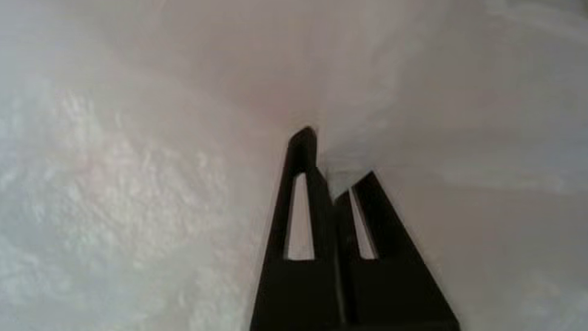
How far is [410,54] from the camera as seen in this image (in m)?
0.151

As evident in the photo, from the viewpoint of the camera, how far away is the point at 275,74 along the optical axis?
16.5 centimetres

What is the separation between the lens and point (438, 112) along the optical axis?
0.154m

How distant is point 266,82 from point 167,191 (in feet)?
0.221

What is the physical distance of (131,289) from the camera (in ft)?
0.636

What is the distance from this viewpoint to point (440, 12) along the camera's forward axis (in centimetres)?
14.5

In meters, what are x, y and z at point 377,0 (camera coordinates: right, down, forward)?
(0.030, -0.061, 0.144)

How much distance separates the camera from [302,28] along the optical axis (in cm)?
15.4

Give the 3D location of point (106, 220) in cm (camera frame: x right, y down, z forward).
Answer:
(-8.9, 2.6, 18.4)

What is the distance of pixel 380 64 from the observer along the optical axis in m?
0.152

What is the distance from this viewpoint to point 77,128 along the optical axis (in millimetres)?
175

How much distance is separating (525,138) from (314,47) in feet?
0.298

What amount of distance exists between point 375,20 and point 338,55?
0.062ft

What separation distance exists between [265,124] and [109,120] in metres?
0.071

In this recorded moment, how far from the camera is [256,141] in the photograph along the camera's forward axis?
17.0 centimetres

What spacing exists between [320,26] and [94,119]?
108mm

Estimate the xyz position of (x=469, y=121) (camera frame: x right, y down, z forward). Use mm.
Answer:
(69, -18, 156)

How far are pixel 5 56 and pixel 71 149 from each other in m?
0.048
